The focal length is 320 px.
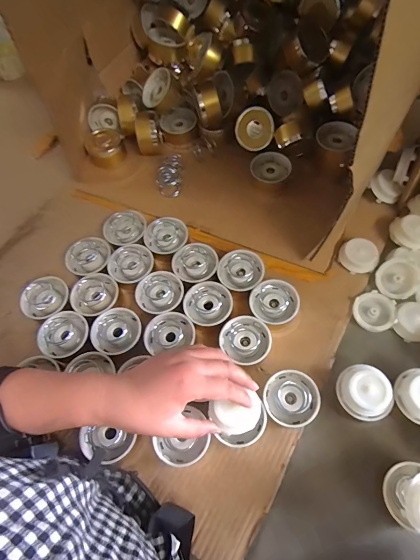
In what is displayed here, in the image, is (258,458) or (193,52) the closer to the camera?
(258,458)

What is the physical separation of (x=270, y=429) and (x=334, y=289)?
8.61 inches

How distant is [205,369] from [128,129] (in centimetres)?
51.7

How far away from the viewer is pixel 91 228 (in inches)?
23.30

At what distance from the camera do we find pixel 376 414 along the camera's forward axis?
0.349 m

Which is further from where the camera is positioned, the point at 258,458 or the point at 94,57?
the point at 94,57

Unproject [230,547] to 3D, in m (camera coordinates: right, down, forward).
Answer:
(0.023, 0.302, 0.327)

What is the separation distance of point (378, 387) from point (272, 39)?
0.609m

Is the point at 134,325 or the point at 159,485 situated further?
the point at 134,325

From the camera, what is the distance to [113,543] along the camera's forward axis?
24.2 centimetres

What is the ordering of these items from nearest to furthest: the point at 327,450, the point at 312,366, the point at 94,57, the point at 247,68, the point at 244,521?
the point at 244,521, the point at 327,450, the point at 312,366, the point at 247,68, the point at 94,57

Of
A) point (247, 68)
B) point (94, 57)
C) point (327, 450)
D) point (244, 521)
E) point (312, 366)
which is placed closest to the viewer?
point (244, 521)

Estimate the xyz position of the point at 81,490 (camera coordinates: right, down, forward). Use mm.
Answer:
(-110, 182, 262)

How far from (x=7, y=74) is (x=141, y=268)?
746 mm

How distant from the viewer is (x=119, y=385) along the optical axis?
30.6 cm

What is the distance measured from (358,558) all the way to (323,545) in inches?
1.48

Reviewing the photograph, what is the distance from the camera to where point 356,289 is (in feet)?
1.509

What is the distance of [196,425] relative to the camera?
0.319 meters

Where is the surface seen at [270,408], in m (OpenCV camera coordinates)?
(0.075, 0.162, 0.379)

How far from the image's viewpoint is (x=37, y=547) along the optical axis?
7.42 inches

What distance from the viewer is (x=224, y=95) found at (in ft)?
1.982

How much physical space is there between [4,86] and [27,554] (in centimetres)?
103.7

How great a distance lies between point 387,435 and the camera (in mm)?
367
